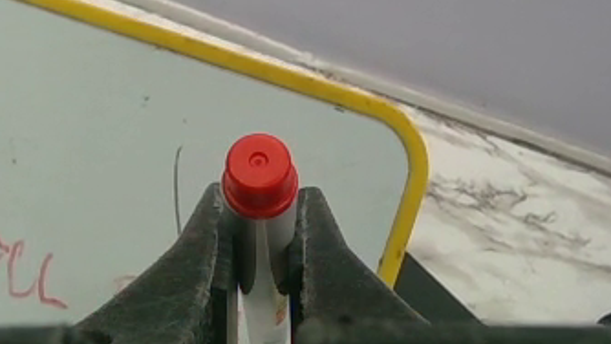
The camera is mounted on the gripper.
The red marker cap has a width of 10 millimeters.
